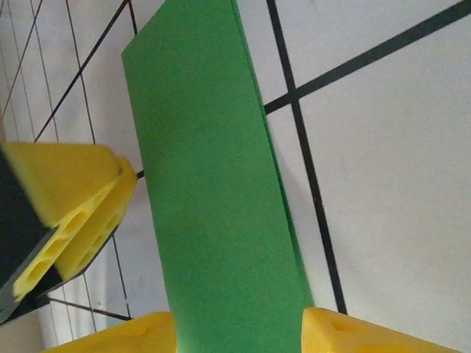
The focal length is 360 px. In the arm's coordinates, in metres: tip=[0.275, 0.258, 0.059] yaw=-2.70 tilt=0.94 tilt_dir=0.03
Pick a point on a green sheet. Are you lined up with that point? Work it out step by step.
Green sheet: at (239, 293)
Spot straight below the gripper: (345, 283)
Gap right in the picture ~ -0.053 m
Gap up in the picture ~ -0.019 m
Picture right, in the arm's axes = (cos(yaw), sin(yaw)) = (cos(-2.70), sin(-2.70)) = (-0.904, -0.427)
Picture up, in the arm's axes = (-sin(yaw), cos(yaw)) = (0.427, -0.904)
Move = gap right * picture right + gap up * picture up = -0.053 * (-0.904, -0.427) + (-0.019) * (0.427, -0.904) = (0.040, 0.040) m
New position = tip + move = (0.275, 0.258) + (0.040, 0.040) = (0.315, 0.298) m
Distance to move = sqrt(0.040**2 + 0.040**2) = 0.057 m
Lined up (within 0.02 m)? 0.057 >= 0.02, so no
